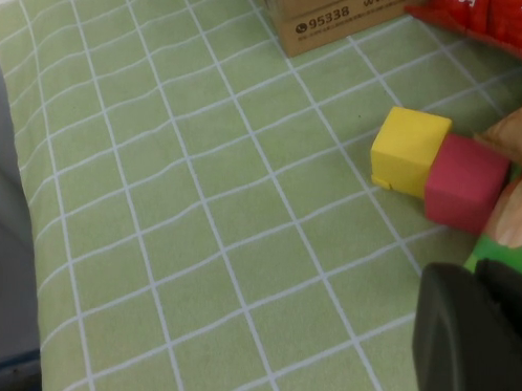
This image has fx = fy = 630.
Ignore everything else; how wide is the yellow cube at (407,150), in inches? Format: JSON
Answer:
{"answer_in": 1.4}
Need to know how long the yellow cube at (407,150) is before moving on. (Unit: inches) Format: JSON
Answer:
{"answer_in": 2.0}
